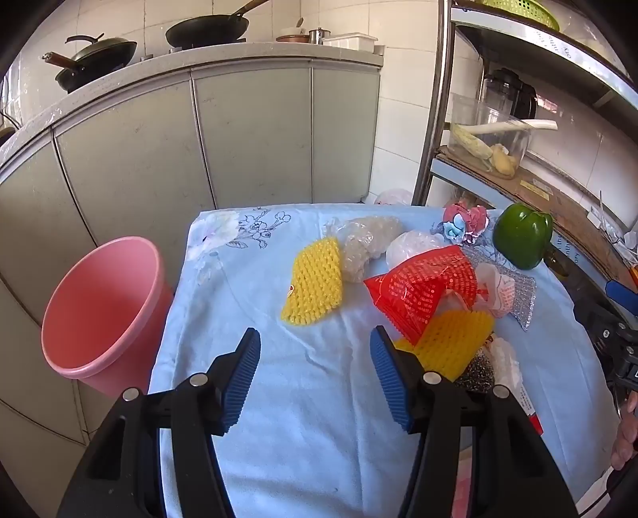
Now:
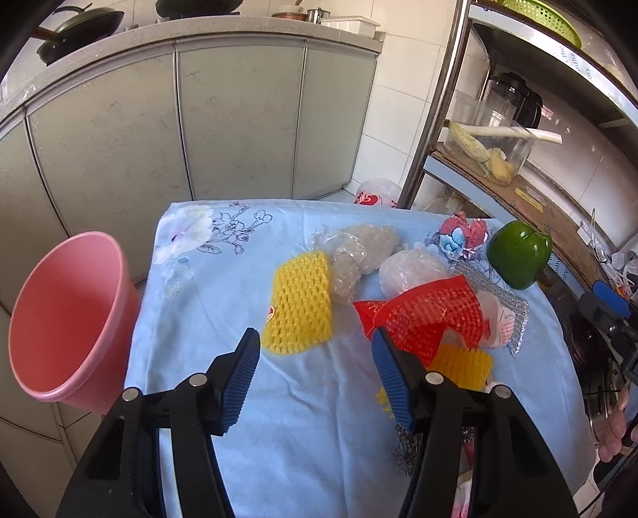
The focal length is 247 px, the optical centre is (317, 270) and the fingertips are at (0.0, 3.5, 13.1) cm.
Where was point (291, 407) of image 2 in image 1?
[308, 371]
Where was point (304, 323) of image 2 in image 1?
[320, 295]
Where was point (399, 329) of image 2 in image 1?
[400, 290]
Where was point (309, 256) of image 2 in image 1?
[322, 242]
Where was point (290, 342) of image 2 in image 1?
[308, 313]
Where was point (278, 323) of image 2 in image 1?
[296, 298]
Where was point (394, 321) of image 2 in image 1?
[396, 284]
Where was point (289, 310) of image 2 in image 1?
[306, 286]
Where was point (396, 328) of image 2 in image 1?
[398, 291]
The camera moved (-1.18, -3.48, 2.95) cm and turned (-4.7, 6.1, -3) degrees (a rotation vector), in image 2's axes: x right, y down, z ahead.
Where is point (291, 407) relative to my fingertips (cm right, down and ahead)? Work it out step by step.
In image 1: (308, 371)
Lens distortion: too large to triangulate
Depth by eye ~ 15.5 cm
Right of the camera ~ -1.9 cm
Down from the camera ~ 9.8 cm
Offset = (right, down, depth) - fingertips = (-1.9, 9.8, 15.5) - (0.0, 3.5, 13.1) = (-1.9, 6.3, 2.4) cm
If I closed now, would that point be between the fingertips? no
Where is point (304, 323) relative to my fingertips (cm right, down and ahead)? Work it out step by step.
In image 1: (320, 295)
Lens distortion: small
Without the rotation = (320, 295) rotated by (4.7, -6.1, 3) degrees = (293, 274)
Disparity in y = 274 - 323 = -49 px
Pixels from centre = 274 - 270 = 4 px
Depth = (focal length * move down - pixels from centre * move ahead) / disparity = (247 * (-3.48) - 4 * 2.95) / (-49) = (-859.56 - 11.8) / (-49) = -871.36 / (-49) = 17.8 cm
Right of the camera = (x - centre x) * depth / focal length = (304 - 317) * 17.8 / 247 = -0.9 cm
Down from the camera = (y - centre y) * depth / focal length = (323 - 270) * 17.8 / 247 = 3.8 cm
Offset = (right, down, depth) - fingertips = (-0.9, 3.8, 17.8) - (0.0, 3.5, 13.1) = (-0.9, 0.3, 4.7) cm
If I closed now, would that point be between the fingertips? no
